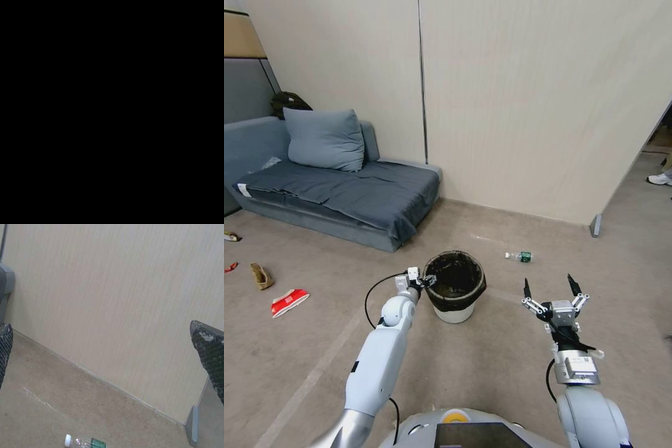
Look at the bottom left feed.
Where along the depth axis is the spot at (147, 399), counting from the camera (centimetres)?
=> It's about 131.2 cm away.
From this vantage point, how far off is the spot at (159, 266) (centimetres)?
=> 115.2 cm.
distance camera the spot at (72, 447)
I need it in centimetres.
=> Roughly 78.6 cm from the viewpoint.
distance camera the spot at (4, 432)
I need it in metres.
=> Looks like 0.698 m.
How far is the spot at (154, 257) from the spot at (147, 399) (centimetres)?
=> Estimated: 61.9 cm.
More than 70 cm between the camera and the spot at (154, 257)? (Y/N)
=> Y
